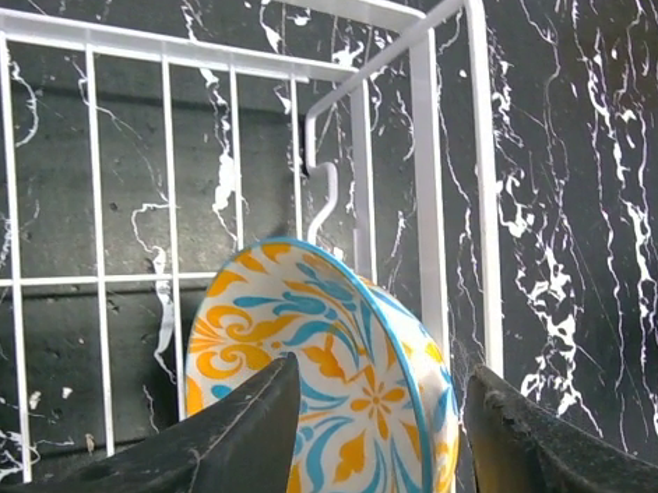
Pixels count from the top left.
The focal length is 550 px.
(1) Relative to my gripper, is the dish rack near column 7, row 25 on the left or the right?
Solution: Should be left.
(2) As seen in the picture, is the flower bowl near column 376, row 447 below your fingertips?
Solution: Yes.
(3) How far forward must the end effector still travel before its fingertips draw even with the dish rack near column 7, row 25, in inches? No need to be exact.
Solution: Still 4 in.
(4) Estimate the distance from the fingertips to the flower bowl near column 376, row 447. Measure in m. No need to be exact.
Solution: Roughly 0.06 m.
